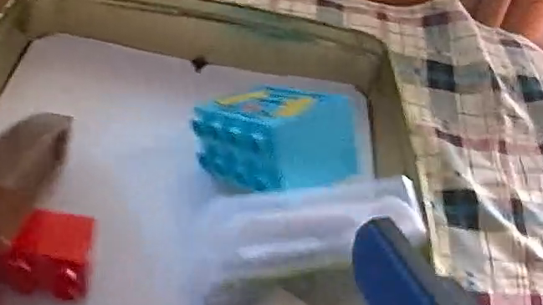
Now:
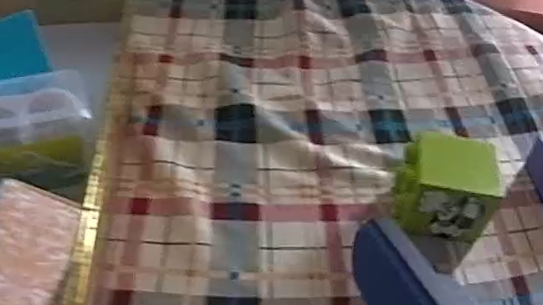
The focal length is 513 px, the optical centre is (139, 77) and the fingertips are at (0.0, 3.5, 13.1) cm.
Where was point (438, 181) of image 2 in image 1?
out of view
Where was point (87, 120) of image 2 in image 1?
[422, 233]
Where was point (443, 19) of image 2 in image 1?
out of view
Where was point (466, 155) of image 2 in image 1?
out of view
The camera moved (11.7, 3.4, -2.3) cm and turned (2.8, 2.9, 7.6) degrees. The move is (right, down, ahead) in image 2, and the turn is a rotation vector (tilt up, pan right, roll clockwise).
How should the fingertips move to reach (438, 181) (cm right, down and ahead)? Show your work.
Match in image 1: out of view, so can't triangulate
Depth by eye ~ 17.1 cm
Right of the camera ~ 11.6 cm
Down from the camera ~ 4.1 cm
From the fingertips = (right, down, depth) - fingertips = (11.6, 4.1, 17.1) - (0.0, 3.5, 13.1) = (11.6, 0.6, 4.0) cm
Is that point where the fingertips would close? no
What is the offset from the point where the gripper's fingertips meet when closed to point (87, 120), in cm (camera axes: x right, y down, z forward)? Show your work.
Match in image 1: (422, 233)
Lens distortion: too large to triangulate
Depth by eye ~ 18.3 cm
Right of the camera = (x - centre x) * depth / focal length = (87 - 139) * 18.3 / 513 = -1.9 cm
Down from the camera = (y - centre y) * depth / focal length = (120 - 77) * 18.3 / 513 = 1.5 cm
From the fingertips = (right, down, depth) - fingertips = (-1.9, 1.5, 18.3) - (0.0, 3.5, 13.1) = (-1.9, -2.0, 5.2) cm
Is that point where the fingertips would close? no
